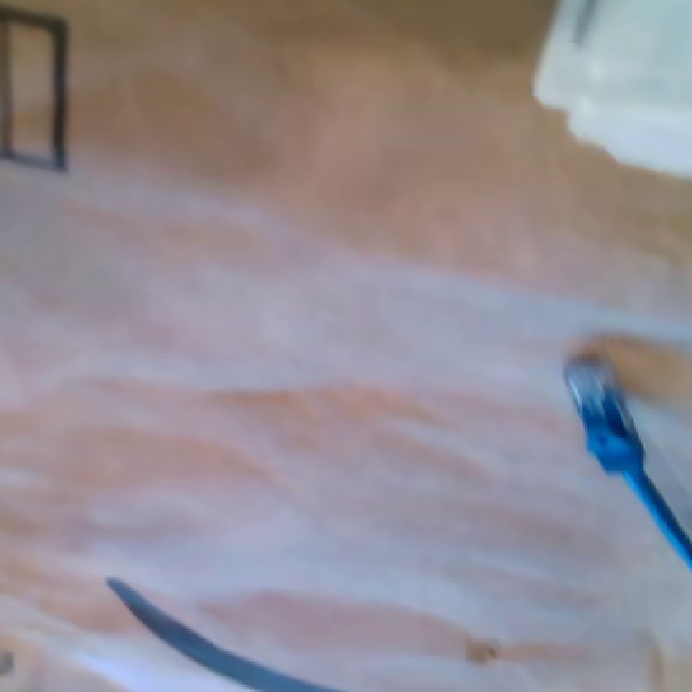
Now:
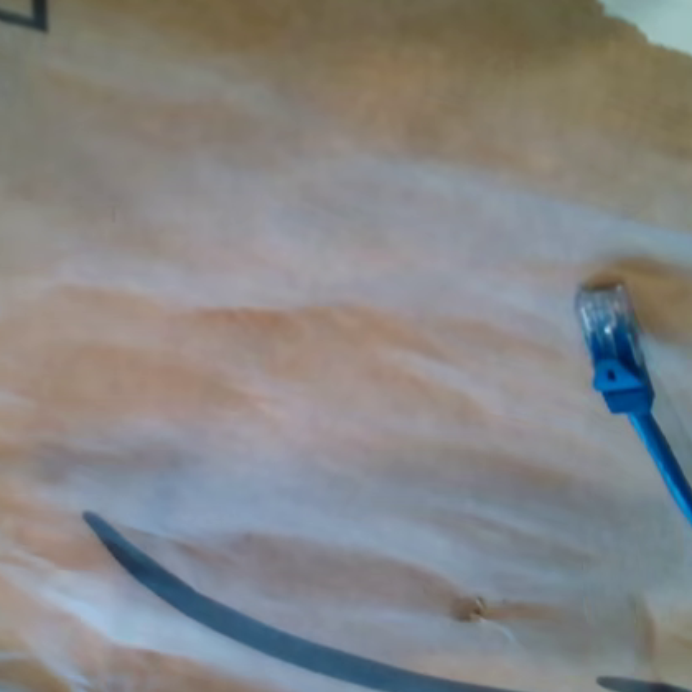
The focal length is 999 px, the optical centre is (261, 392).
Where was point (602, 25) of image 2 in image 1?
[573, 150]
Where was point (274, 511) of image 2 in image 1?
[291, 570]
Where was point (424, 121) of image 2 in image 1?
[412, 230]
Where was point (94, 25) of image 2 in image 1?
[106, 162]
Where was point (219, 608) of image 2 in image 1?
[243, 662]
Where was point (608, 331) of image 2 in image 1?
[597, 401]
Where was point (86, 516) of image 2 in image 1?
[110, 582]
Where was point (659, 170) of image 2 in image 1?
[632, 263]
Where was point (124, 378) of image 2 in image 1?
[142, 456]
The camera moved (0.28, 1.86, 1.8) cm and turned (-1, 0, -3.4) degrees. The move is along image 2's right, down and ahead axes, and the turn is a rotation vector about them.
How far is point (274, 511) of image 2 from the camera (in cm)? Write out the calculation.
In image 1: (291, 570)
Lens distortion: small
Without the rotation = (291, 570) rotated by (1, 0, 3.4) degrees = (281, 554)
Disparity in y = 554 - 511 = 43 px
Pixels from centre = 554 - 392 = 162 px
Depth = (focal length · move down - pixels from centre · move ahead) / disparity = (999 · 1.86 - 162 · 1.8) / 43 = (1858.14 - 291.6) / 43 = 1566.54 / 43 = 36.4 cm
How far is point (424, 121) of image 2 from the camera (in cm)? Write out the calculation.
In image 1: (412, 230)
Lens distortion: small
Without the rotation = (412, 230) rotated by (1, 0, 3.4) degrees = (422, 221)
Disparity in y = 221 - 121 = 100 px
Pixels from centre = 221 - 392 = -171 px
Depth = (focal length · move down - pixels from centre · move ahead) / disparity = (999 · 1.86 - (-171) · 1.8) / 100 = (1858.14 - (-307.8)) / 100 = 2165.94 / 100 = 21.7 cm
